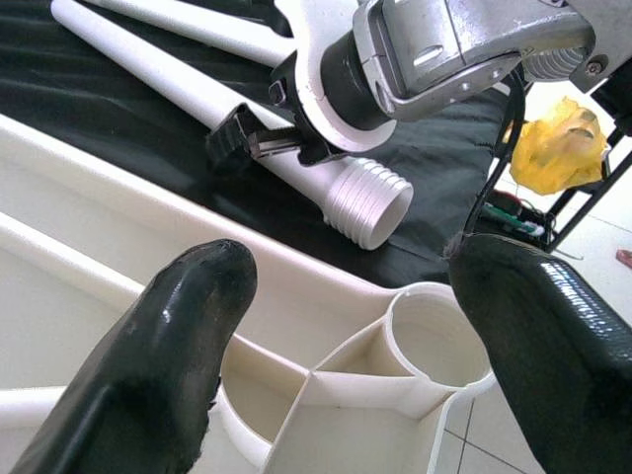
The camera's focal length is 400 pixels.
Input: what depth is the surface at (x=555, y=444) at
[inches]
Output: I'd estimate 2.6 in.
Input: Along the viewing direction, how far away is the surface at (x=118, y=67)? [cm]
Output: Around 40.7 cm.
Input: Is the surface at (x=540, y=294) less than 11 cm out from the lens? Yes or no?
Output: yes
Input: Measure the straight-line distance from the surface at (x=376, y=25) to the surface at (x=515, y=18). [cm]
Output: I'd say 5.4 cm.
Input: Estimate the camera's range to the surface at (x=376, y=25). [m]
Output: Roughly 0.170 m from the viewpoint.
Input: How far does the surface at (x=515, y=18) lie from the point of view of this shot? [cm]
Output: Around 14.7 cm.
